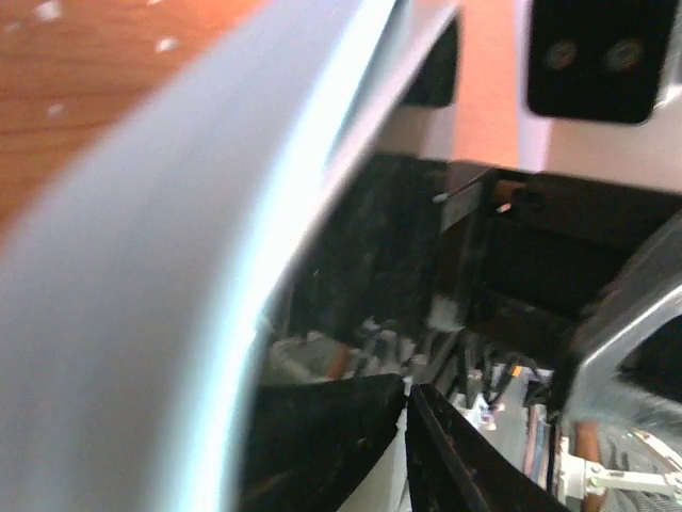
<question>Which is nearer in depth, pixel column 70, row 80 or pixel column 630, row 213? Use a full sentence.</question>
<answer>For pixel column 70, row 80 versus pixel column 630, row 213, closer to the camera is pixel column 70, row 80.</answer>
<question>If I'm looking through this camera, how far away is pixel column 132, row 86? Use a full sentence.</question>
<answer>From the lens, pixel column 132, row 86 is about 10.8 centimeters away.</answer>
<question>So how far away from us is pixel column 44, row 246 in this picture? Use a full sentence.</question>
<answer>The z-distance from the camera to pixel column 44, row 246 is 9.4 centimeters.</answer>
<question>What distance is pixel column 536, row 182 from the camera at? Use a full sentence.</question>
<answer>In camera coordinates, pixel column 536, row 182 has a depth of 15.0 centimeters.</answer>
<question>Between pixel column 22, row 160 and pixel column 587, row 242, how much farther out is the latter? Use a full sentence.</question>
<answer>With pixel column 22, row 160 set to zero depth, pixel column 587, row 242 sits at 5.2 centimeters.</answer>
